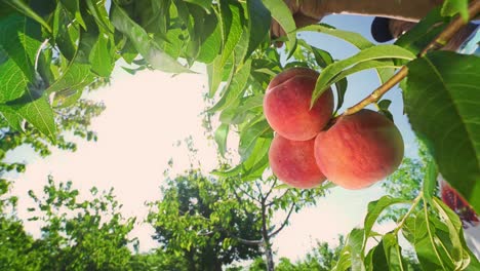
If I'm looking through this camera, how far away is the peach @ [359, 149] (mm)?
390 millimetres

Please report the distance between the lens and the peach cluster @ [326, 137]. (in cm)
40.1 centimetres

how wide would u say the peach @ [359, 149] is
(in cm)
7.7 centimetres

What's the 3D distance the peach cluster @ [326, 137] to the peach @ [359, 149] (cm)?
3.1 centimetres

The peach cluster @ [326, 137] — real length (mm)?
129 millimetres

